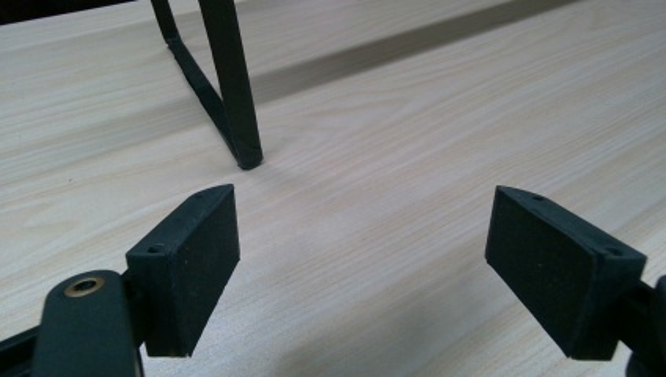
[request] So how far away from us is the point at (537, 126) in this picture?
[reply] Around 19.7 cm.
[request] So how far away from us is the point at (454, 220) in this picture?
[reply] Around 15.0 cm.
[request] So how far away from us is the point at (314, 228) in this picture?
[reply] Around 14.9 cm.
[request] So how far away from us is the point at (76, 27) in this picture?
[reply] Around 32.7 cm.
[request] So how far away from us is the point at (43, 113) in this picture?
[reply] Around 22.0 cm.
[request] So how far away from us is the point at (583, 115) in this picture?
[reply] Around 20.3 cm.
